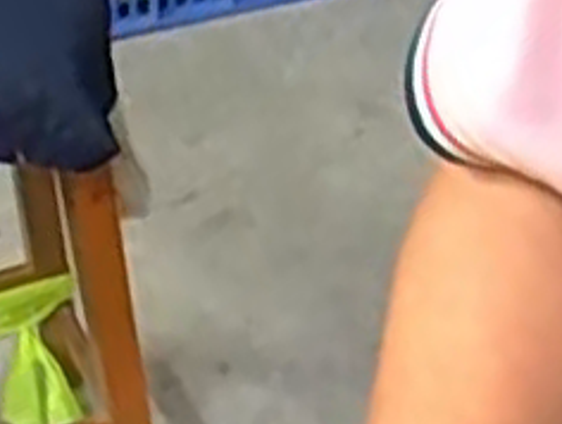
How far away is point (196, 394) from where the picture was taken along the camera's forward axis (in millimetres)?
1553

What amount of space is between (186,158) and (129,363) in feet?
2.11

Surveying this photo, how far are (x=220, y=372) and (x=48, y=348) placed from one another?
0.691 feet

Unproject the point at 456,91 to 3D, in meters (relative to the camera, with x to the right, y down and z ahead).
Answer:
(0.044, -0.030, 0.376)

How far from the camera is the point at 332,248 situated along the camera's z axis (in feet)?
6.10

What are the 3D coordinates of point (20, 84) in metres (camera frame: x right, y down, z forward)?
(-0.174, -0.085, 0.972)

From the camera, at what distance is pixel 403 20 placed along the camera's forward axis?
2195mm

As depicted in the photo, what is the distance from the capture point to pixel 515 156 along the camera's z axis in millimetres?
369

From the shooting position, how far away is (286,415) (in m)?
1.58

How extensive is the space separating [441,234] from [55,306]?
3.595 feet

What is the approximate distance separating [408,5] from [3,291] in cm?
101.6

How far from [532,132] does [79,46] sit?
66.8 centimetres

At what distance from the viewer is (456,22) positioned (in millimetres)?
381

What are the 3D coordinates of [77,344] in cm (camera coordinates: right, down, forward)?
(-21.2, 13.7, 150.3)

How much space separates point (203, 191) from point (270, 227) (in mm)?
96

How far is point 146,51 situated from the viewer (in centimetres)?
196.7

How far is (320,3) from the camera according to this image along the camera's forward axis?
212.7 centimetres

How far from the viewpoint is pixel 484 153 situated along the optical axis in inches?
14.69
